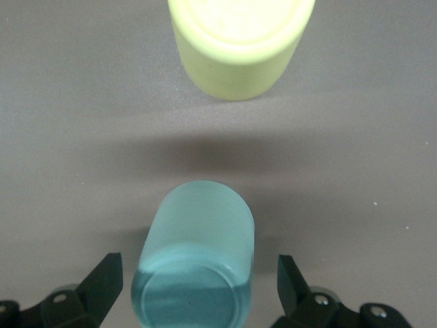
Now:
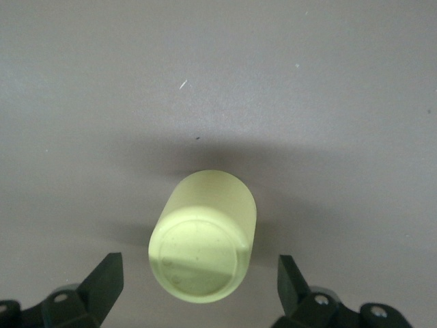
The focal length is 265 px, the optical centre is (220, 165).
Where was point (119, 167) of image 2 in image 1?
[103, 14]
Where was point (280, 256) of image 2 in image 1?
on the gripper
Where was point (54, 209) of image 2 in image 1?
[41, 95]
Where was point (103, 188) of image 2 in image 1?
[92, 49]
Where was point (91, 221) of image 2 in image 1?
[89, 98]
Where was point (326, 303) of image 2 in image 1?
on the gripper
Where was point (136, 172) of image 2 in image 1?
[126, 15]
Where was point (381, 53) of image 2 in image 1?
out of view
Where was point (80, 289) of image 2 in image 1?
on the gripper
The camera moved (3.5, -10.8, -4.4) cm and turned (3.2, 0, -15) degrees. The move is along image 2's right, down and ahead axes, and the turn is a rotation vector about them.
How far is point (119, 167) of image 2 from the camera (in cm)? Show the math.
Match in image 1: (103, 14)
Lens distortion: small
Corrected for the turn = (103, 14) rotated by (-3.2, 0, 15) degrees = (147, 9)
Shift in y = 9 - 167 = -158 px
Pixels from centre = 9 - 165 = -156 px
Depth = (focal length * move down - pixels from centre * move ahead) / shift = (265 * (-10.8) - (-156) * (-4.4)) / (-158) = (-2862 - 686.4) / (-158) = -3548.4 / (-158) = 22.5 cm
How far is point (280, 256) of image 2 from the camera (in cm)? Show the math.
Match in image 1: it moves with the camera, so can't triangulate
Depth ≈ 14.3 cm
